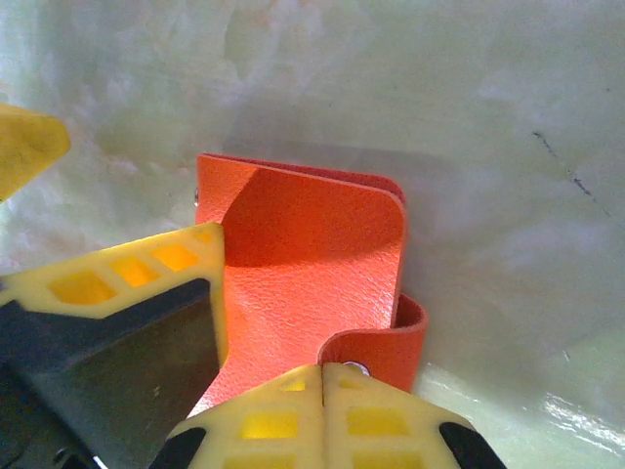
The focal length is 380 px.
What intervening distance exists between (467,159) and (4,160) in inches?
6.57

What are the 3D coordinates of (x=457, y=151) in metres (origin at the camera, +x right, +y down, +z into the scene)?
(0.035, -0.021, 0.094)

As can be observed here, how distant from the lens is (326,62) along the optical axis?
106mm

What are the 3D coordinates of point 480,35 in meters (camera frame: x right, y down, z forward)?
(0.038, -0.046, 0.087)

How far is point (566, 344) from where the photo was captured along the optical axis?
0.089m

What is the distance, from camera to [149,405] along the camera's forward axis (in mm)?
81

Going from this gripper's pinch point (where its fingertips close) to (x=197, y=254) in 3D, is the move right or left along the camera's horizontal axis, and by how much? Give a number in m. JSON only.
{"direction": "left", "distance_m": 0.032}

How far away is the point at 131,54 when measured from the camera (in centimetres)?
14.3

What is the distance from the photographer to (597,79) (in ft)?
0.256

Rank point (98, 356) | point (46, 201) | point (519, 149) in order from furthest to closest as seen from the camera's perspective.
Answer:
1. point (46, 201)
2. point (519, 149)
3. point (98, 356)

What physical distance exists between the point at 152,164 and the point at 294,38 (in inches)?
2.95

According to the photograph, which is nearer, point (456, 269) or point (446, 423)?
point (446, 423)

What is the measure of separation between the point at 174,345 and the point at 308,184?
0.168 ft

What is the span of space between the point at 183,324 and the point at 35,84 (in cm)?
16.9

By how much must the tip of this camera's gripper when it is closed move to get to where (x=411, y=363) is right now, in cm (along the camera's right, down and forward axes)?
(2.4, -0.2, 0.7)

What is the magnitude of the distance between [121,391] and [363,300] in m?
0.059

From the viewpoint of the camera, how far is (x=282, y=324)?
0.117 m

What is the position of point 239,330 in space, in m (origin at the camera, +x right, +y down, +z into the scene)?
(-0.025, 0.032, 0.128)

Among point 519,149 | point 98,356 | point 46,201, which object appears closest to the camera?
point 98,356

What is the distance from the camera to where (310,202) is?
0.103 m

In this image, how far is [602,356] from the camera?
86mm

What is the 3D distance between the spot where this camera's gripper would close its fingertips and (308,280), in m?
0.029

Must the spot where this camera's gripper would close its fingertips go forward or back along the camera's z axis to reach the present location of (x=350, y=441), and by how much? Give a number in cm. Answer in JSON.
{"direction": "back", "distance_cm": 3.3}

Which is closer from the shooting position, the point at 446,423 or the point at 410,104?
the point at 446,423

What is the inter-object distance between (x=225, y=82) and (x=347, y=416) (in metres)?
0.106

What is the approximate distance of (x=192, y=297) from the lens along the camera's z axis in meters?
0.082

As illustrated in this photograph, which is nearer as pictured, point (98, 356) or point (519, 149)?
point (98, 356)
